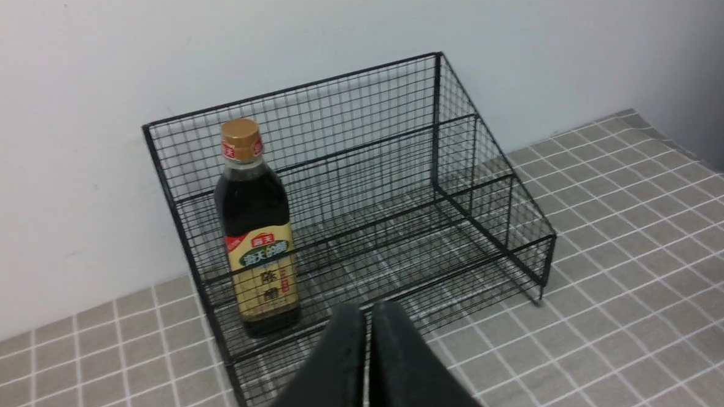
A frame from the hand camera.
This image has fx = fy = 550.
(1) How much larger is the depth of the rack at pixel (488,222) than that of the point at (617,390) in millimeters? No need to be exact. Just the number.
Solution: 199
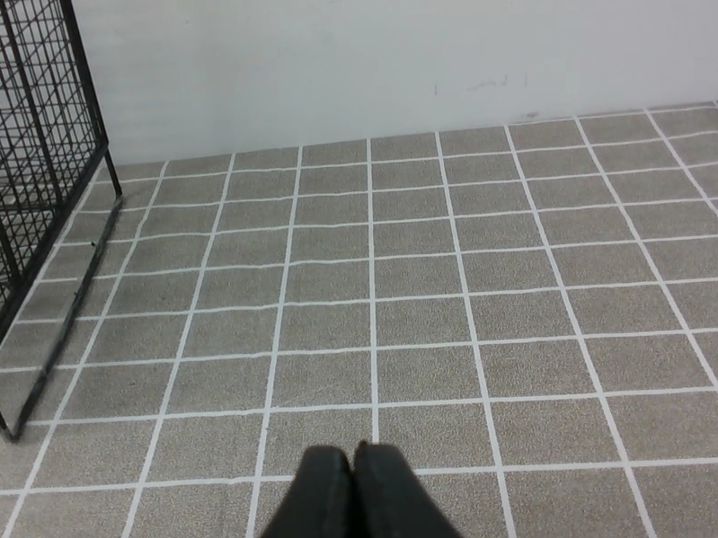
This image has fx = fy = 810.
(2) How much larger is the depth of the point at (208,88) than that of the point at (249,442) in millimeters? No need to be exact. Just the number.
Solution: 252
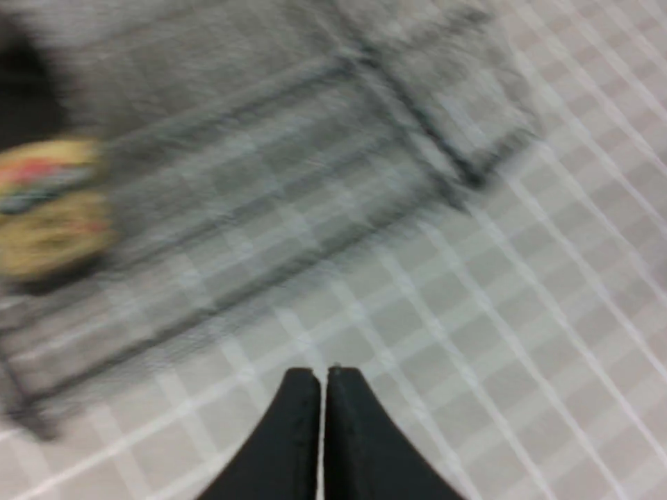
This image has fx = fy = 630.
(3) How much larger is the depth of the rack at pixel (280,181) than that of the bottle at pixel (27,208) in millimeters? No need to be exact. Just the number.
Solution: 141
